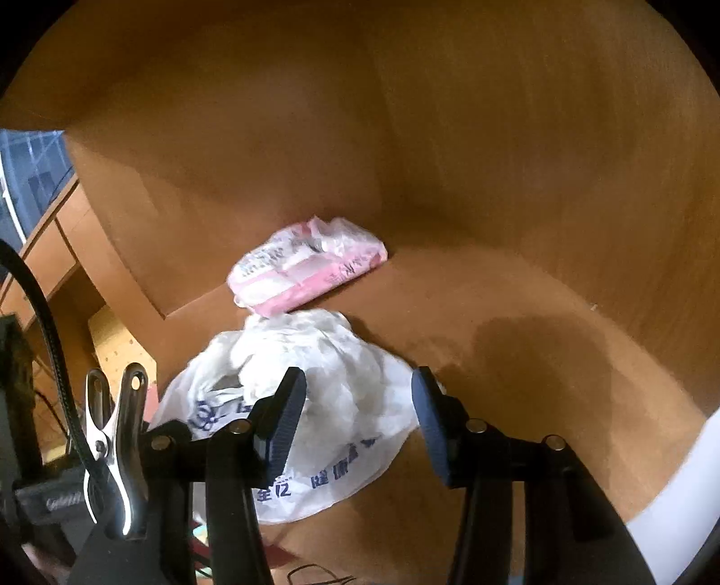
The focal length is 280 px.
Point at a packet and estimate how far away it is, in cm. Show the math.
Pixel: (306, 266)
Edges: (233, 296), (366, 230)
Span in pixels = √((366 - 233)² + (296 - 230)²) = 148 px
True span ≈ 15.9 cm
Distance = focal length × true span / span in pixels = 280 × 15.9 / 148 = 30.1 cm
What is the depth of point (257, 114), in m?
0.257
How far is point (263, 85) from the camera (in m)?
0.237
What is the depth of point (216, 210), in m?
0.305
